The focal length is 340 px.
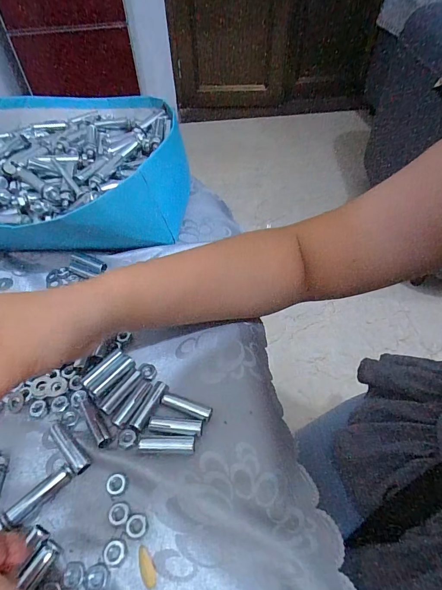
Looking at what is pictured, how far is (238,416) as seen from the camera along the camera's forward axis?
10.31 inches

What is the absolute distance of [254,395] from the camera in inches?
10.84

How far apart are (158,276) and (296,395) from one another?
2.990 feet

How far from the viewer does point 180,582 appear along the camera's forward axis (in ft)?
0.649

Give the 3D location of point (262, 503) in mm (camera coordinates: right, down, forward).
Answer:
(27, 136, 222)

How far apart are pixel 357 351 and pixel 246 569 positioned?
1.069m

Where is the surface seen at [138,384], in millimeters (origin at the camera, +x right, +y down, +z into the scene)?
(-66, 71, 270)

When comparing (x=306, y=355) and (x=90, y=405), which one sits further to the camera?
(x=306, y=355)

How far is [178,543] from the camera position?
0.685 ft

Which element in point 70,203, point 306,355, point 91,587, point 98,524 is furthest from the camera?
point 306,355

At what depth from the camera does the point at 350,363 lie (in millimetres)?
1144

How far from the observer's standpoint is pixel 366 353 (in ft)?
3.840

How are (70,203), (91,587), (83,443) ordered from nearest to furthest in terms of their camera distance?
(91,587), (83,443), (70,203)

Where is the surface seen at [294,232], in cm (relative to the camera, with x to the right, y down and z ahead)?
(7.1, -6.1, 33.0)

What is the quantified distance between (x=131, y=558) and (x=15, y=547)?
70mm

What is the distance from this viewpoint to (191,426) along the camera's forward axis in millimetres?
249

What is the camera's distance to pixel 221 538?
0.210 metres

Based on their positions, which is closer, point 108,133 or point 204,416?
point 204,416

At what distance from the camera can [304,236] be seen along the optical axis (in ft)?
1.064

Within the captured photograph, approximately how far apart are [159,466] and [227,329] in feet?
0.416

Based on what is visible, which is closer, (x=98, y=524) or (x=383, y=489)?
(x=98, y=524)

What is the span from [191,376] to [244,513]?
10.5cm

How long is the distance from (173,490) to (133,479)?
0.029m
